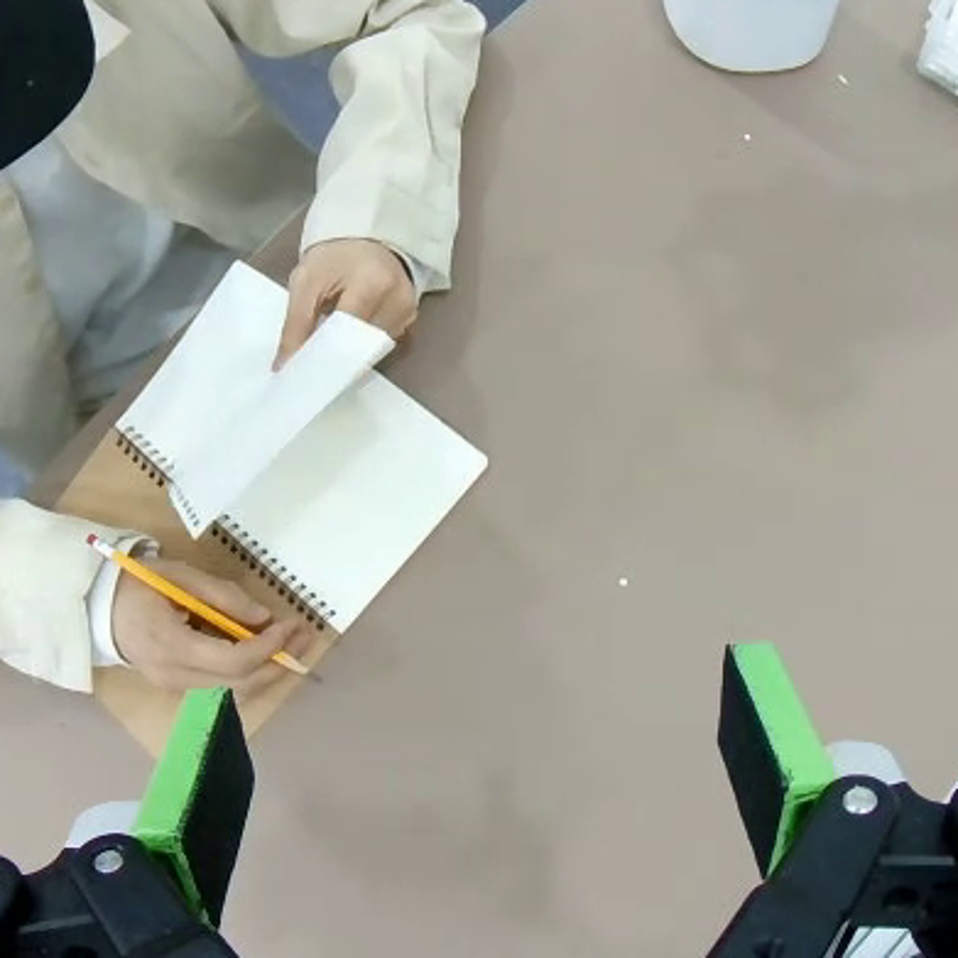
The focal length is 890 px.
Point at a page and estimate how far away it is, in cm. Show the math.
Pixel: (273, 388)
Edge pixels: (182, 504), (372, 327)
Apparent size = √((372 − 182)² + (504 − 327)²) = 260 px
True size ≈ 15.1 cm
Distance from the camera = focal length × true size ÷ apparent size = 890 × 15.1 ÷ 260 = 51.7 cm
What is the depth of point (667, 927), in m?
0.447
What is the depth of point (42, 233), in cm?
60.8
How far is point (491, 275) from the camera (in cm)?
58.8
